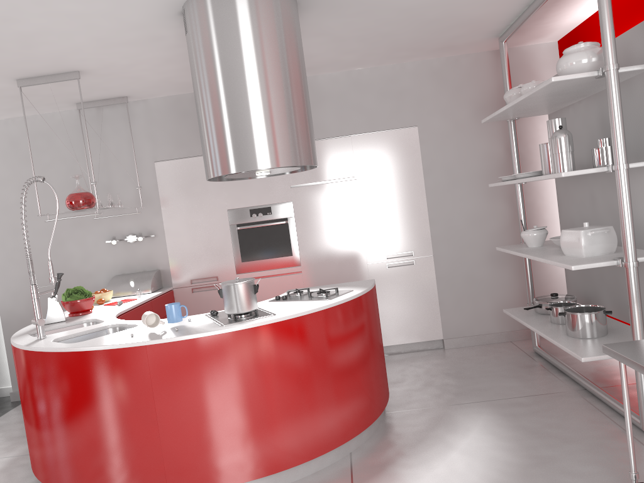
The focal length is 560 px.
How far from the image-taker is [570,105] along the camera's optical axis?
4.12 metres

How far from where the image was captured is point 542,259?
347 centimetres

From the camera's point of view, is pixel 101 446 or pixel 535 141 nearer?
pixel 101 446

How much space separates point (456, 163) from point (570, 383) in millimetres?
2105

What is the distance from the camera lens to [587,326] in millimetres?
3389

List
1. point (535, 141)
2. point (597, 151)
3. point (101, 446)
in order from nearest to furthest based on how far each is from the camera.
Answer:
1. point (101, 446)
2. point (597, 151)
3. point (535, 141)

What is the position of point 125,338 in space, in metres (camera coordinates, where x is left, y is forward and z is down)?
(1.01, 2.87, 0.50)

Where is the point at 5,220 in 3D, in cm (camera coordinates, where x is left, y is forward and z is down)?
(291, 514, -19)

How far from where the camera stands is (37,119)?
5079 mm

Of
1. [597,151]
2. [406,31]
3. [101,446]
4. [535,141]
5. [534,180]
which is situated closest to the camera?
[101,446]

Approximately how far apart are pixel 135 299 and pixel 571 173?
330cm

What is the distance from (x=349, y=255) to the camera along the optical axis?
5.07 metres

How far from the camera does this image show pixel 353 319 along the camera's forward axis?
10.7ft

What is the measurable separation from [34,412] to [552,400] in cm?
309

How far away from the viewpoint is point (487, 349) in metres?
4.90

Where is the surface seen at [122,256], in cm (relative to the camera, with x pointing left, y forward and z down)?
(183, 513, 14)

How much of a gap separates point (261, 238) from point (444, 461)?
2720mm

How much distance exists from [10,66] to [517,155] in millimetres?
3757

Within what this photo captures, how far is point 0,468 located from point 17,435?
65 cm

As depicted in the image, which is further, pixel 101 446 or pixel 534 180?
pixel 534 180

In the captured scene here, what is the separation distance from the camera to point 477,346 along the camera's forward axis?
502 centimetres

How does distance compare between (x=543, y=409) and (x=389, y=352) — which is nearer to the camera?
(x=543, y=409)

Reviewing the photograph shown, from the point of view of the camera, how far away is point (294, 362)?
9.58ft
